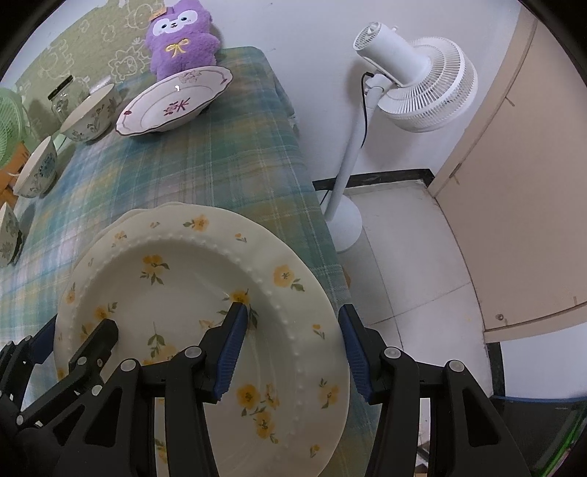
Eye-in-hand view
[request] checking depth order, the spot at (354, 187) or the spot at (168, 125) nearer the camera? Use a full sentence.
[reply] In the comparison between the spot at (354, 187) and the spot at (168, 125), the closer to the camera is the spot at (168, 125).
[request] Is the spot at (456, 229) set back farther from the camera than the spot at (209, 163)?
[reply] Yes
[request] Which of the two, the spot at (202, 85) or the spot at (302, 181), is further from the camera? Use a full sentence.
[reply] Of the spot at (202, 85) and the spot at (302, 181), the one sitting further away is the spot at (202, 85).
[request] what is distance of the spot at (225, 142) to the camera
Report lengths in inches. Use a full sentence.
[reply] Relative to the camera, the spot at (225, 142) sits at a depth of 8.4 inches.
